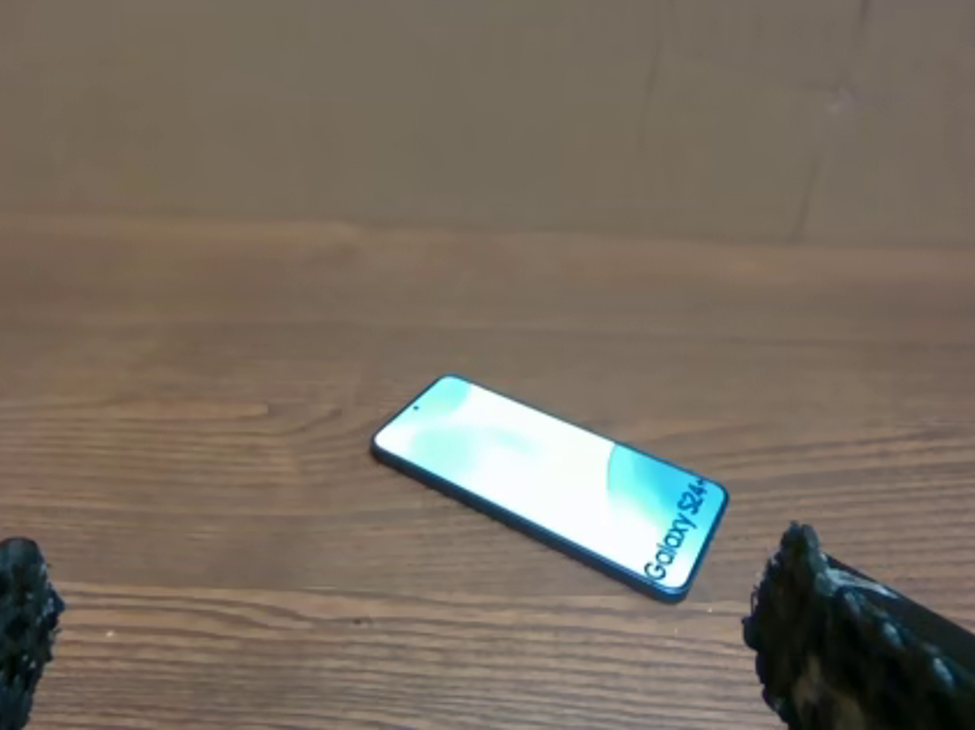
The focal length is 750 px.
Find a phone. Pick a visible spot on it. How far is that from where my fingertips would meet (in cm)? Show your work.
Where the fingertips would meet: pixel (410, 580), depth: about 9.5 cm
Phone: pixel (629, 511), depth: about 33.5 cm
Forward = object depth - fingertip depth = 33.5 - 9.5 = 24.0 cm
Right of the fingertips: about 9.6 cm
Down from the fingertips: about 5.4 cm
Straight-line distance = sqrt(forward^2 + right^2 + down^2) = sqrt(24.0^2 + 9.6^2 + 5.4^2) = 26.4 cm
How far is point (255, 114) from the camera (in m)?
0.593
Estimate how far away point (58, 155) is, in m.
0.613
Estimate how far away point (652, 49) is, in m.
0.565
